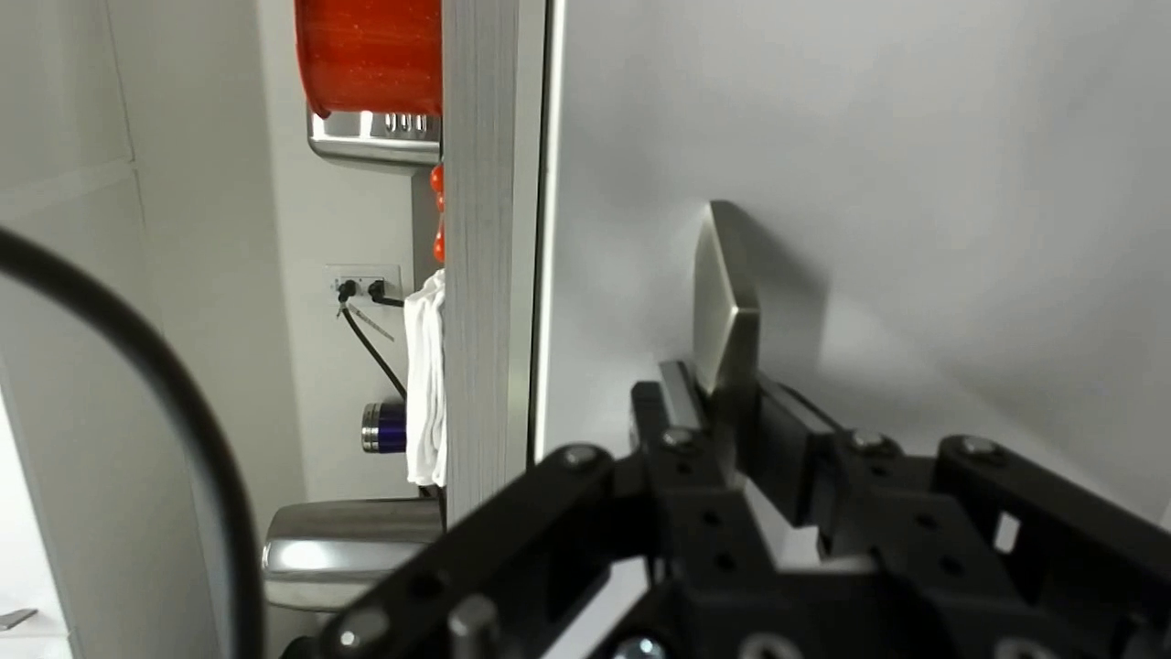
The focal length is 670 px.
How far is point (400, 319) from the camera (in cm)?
107.8
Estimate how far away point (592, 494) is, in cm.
11.0
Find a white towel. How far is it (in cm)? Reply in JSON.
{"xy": [424, 303], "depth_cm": 46.6}
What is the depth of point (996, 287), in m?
0.166
